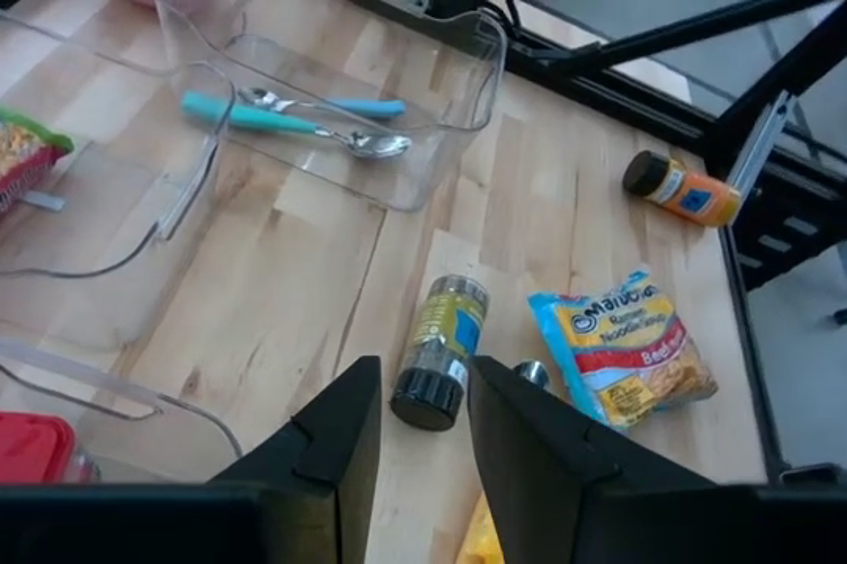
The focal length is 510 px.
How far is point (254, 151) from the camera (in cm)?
42.6
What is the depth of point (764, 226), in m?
0.688
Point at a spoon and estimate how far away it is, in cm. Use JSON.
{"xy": [369, 146], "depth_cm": 43.3}
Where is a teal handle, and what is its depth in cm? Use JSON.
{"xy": [201, 107], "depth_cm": 42.9}
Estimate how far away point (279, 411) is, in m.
0.322
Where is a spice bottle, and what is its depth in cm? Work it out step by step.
Position in the image: (686, 193)
Opposite edges: (629, 166), (737, 214)
Apparent size = √((737 - 629)² + (214 - 166)²) = 118 px
Physical size ≈ 12.5 cm
Distance from the camera = focal length · physical size / apparent size = 510 · 12.5 / 118 = 54.0 cm
